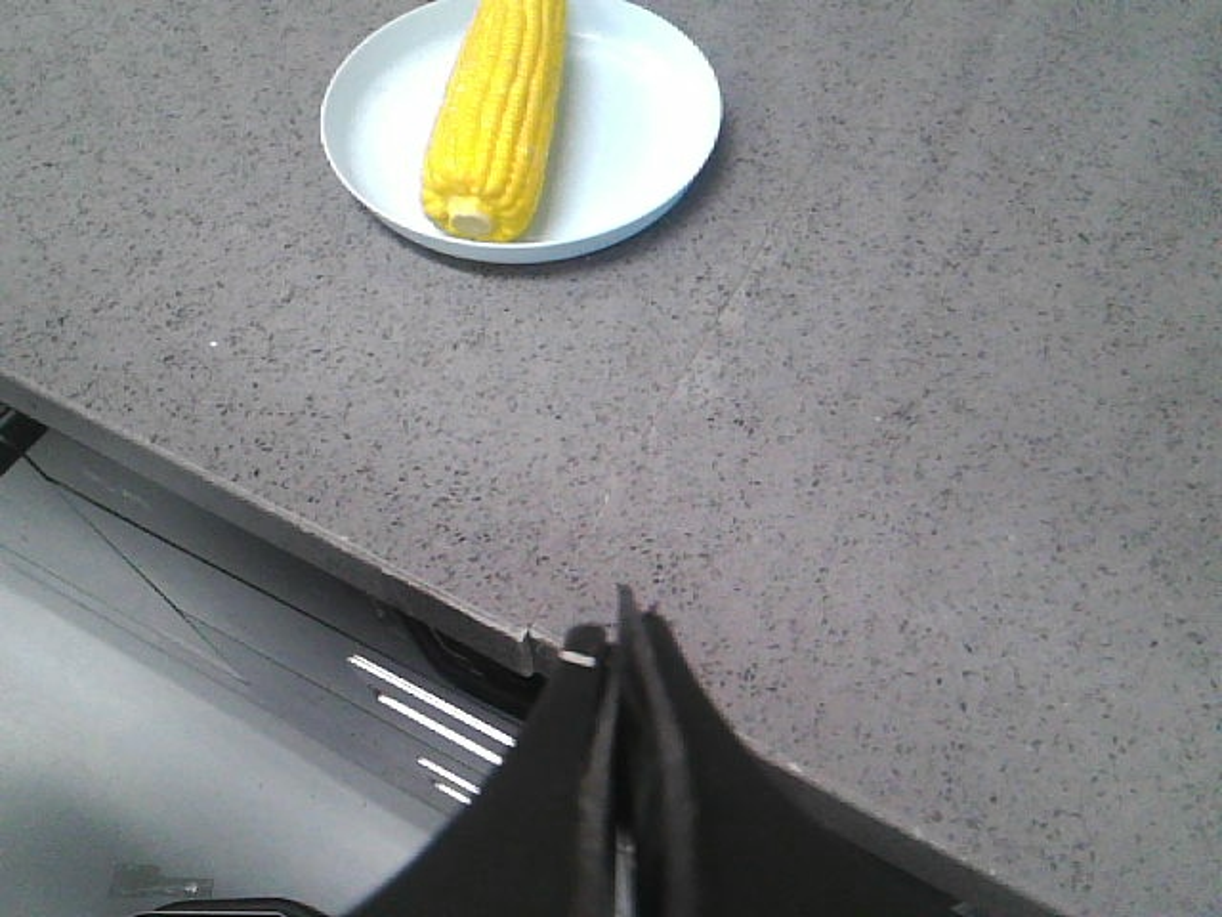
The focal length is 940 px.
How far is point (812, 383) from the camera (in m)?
0.376
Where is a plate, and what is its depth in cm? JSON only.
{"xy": [638, 119], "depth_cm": 46.1}
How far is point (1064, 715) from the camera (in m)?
0.303
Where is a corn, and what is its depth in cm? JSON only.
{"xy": [485, 161], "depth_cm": 38.1}
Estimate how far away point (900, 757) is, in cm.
29.6
